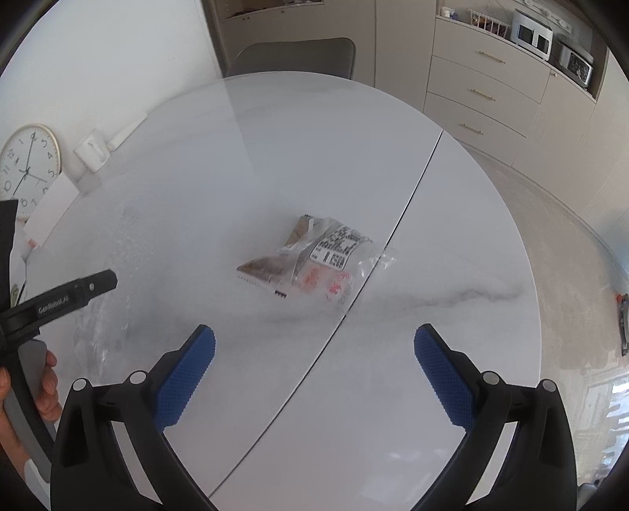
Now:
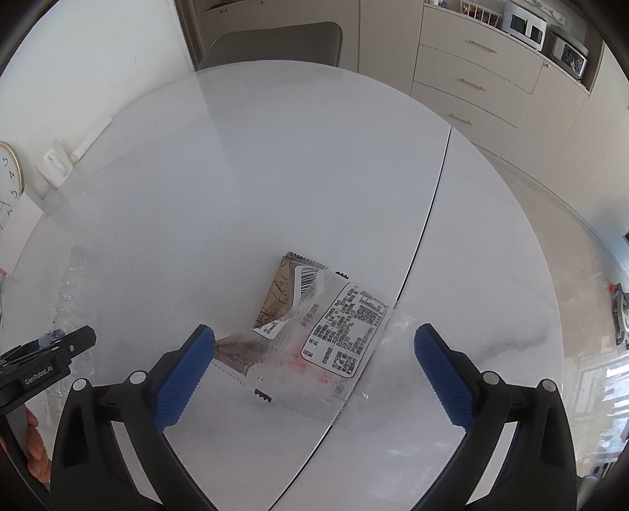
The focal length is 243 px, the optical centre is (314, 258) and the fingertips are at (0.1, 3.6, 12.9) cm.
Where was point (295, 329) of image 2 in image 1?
[307, 246]
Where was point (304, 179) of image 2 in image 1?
[315, 167]
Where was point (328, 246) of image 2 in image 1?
[332, 211]
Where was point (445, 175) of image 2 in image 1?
[431, 168]
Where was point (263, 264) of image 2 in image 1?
[282, 223]
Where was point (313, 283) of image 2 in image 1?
[321, 224]
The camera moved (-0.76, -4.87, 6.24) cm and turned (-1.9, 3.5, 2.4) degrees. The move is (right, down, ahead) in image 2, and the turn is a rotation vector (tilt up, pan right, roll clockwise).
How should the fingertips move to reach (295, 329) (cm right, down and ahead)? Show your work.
Same point in image 1: (307, 246)
Lens distortion: small
Corrected for the turn = (307, 246) rotated by (1.9, -3.5, -2.4) degrees = (291, 238)
Parallax in y = 238 - 329 = -91 px
Pixels from centre = 238 - 258 = -20 px
Depth = (focal length * move down - pixels from centre * move ahead) / parallax = (243 * (-4.87) - (-20) * 6.24) / (-91) = (-1183.41 - (-124.8)) / (-91) = -1058.61 / (-91) = 11.6 cm
Right of the camera = (x - centre x) * depth / focal length = (295 - 314) * 11.6 / 243 = -0.9 cm
Down from the camera = (y - centre y) * depth / focal length = (329 - 258) * 11.6 / 243 = 3.4 cm
From the fingertips = (right, down, depth) - fingertips = (-0.9, 3.4, 11.6) - (0.1, 3.6, 12.9) = (-1.0, -0.2, -1.3) cm
Is that point where the fingertips would close? yes
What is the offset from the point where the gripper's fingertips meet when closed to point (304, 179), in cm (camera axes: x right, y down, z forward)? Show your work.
Same point in image 1: (315, 167)
Lens distortion: too large to triangulate
Estimated depth ≈ 22.3 cm
Right of the camera ≈ -1.0 cm
Down from the camera ≈ -7.6 cm
From the fingertips = (right, down, depth) - fingertips = (-1.0, -7.6, 22.3) - (0.1, 3.6, 12.9) = (-1.1, -11.2, 9.4) cm
Is that point where the fingertips would close? no
